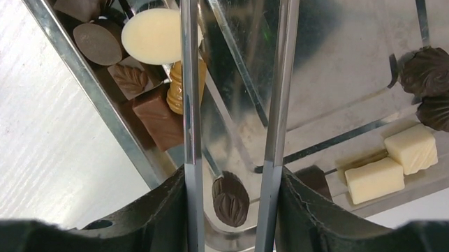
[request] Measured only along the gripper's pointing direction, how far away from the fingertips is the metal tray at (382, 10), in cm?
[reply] 8
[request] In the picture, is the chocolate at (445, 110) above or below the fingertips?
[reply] above
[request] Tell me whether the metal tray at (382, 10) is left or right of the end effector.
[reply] right
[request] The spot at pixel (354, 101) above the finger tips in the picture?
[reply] yes
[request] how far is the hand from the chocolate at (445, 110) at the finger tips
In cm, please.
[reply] 14
